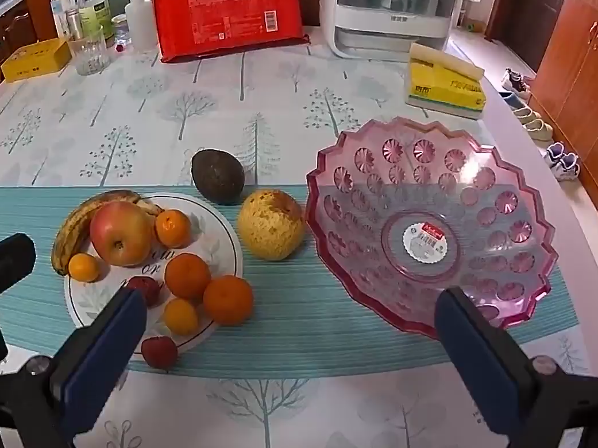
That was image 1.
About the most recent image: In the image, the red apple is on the left.
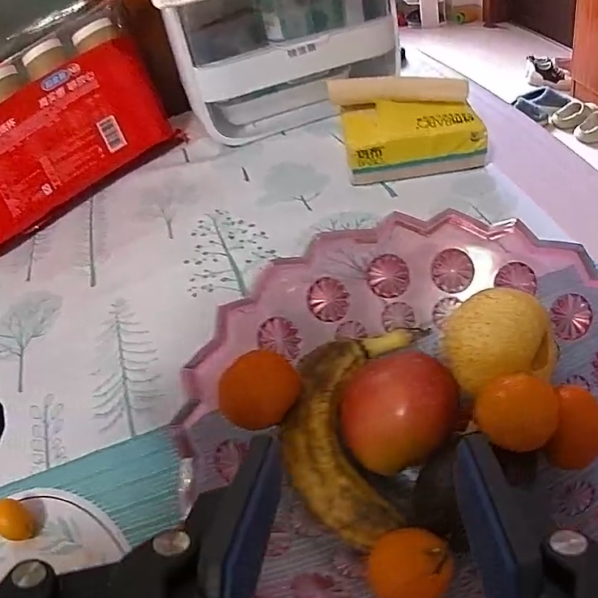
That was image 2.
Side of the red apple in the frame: right.
